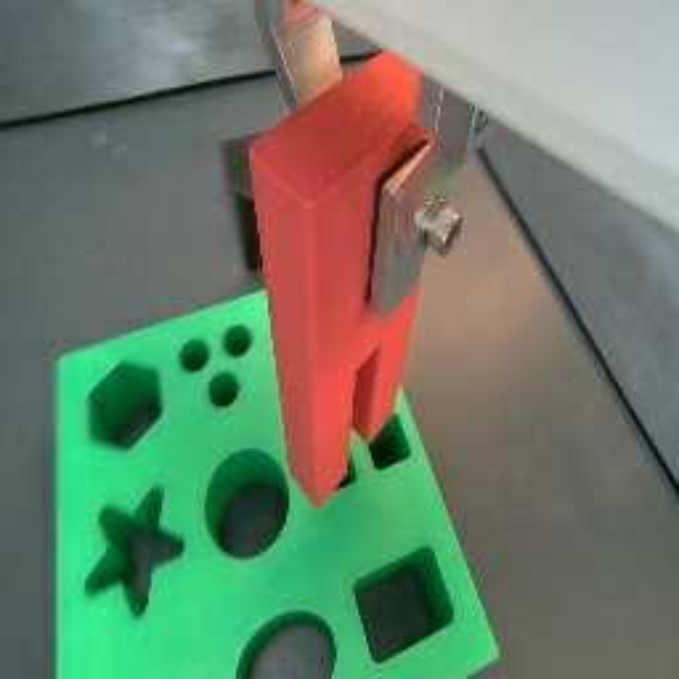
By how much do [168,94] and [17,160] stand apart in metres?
0.172

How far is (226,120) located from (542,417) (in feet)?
1.348

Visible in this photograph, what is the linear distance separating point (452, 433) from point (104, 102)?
0.474 meters

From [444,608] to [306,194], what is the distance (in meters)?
0.225

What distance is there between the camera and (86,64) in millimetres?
500

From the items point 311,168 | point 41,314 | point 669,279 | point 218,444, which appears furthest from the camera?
point 41,314

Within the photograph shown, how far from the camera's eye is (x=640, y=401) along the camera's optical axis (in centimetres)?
34.4

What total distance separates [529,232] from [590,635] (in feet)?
0.926

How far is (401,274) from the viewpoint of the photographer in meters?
0.140

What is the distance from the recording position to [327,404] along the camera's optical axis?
0.168 metres

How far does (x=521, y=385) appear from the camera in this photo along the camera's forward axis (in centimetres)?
35.8

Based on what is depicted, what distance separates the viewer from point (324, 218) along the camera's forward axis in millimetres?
108

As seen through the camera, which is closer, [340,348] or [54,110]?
[340,348]

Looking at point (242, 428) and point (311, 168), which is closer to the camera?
point (311, 168)

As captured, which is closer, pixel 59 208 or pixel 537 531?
pixel 537 531

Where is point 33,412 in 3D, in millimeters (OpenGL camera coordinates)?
(-238, -42, -327)

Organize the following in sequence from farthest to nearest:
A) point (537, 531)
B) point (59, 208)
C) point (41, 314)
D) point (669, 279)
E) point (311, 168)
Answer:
point (59, 208)
point (41, 314)
point (669, 279)
point (537, 531)
point (311, 168)

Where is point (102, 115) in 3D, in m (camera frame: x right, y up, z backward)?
(-0.269, 0.200, -0.482)

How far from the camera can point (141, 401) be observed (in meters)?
0.323

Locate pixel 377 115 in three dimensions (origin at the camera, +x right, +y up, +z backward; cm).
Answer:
(1.3, 4.8, -11.7)

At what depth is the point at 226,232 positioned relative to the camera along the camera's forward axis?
0.415 metres

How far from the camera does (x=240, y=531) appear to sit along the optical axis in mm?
295

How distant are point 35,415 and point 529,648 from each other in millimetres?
387
